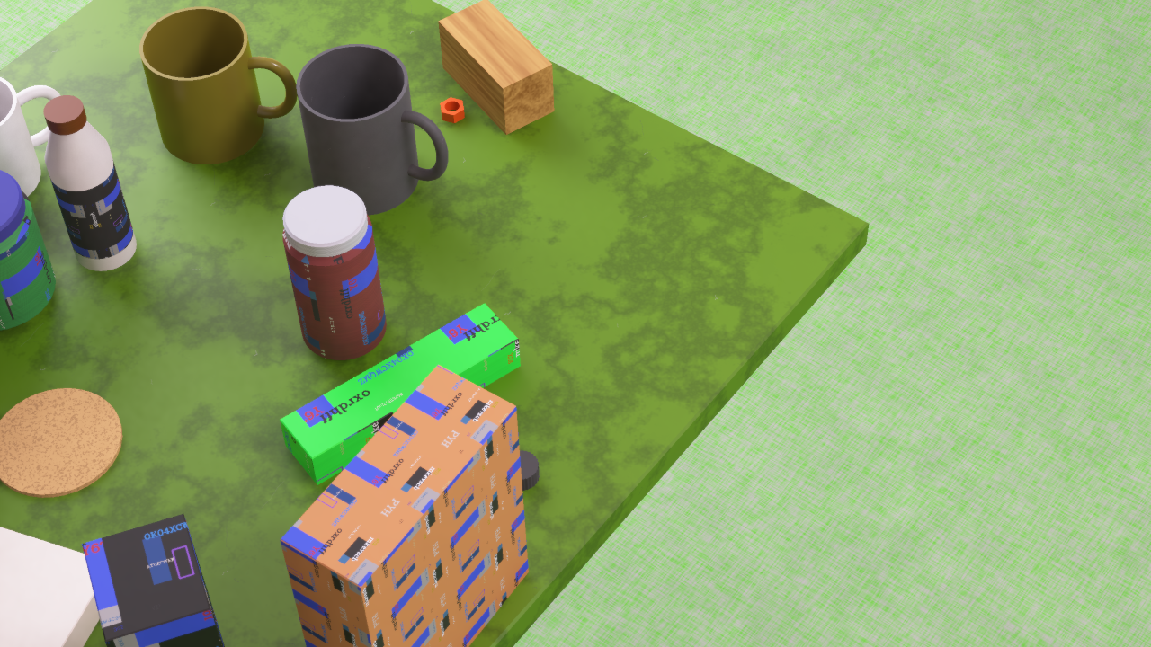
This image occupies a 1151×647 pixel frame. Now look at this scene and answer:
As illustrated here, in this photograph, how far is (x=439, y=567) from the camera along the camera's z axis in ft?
4.267

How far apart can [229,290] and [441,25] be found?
0.996ft

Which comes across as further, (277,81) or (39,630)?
(277,81)

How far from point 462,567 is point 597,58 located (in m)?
1.599

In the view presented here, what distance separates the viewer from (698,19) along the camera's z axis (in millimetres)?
2886

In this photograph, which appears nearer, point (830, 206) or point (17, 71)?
point (830, 206)

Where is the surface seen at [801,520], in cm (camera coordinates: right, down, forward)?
(26.2, 22.9, 234.0)

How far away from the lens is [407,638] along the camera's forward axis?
4.289 ft

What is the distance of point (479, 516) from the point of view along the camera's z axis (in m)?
1.322

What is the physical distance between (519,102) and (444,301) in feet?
0.668

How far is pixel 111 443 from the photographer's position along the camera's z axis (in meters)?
1.523

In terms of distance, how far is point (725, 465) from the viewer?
2.392 meters

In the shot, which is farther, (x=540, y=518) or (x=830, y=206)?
(x=830, y=206)

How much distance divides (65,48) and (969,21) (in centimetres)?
148.4

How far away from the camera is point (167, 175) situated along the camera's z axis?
1.704 metres

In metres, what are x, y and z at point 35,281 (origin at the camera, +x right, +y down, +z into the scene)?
(-0.423, -0.033, 1.583)

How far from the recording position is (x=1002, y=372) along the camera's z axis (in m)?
2.471
